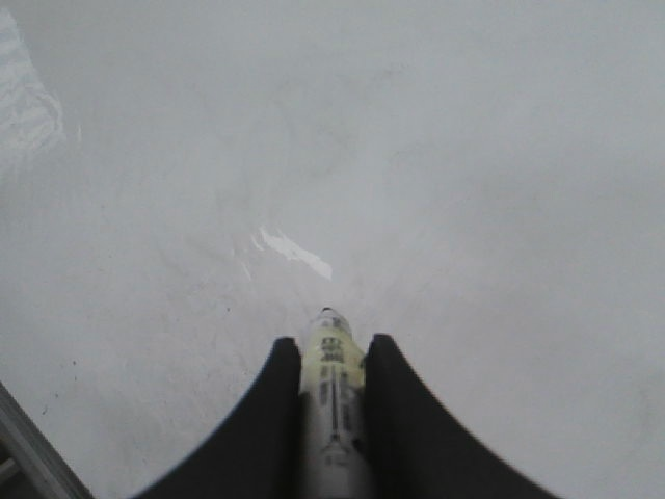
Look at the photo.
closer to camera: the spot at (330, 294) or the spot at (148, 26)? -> the spot at (330, 294)
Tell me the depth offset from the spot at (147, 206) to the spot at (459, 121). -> -6.8 centimetres
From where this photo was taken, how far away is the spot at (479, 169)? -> 19.0 centimetres
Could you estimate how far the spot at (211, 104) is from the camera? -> 25.6 centimetres
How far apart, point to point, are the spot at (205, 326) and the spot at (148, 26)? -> 17.3 centimetres
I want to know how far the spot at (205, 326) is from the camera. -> 23.5 centimetres
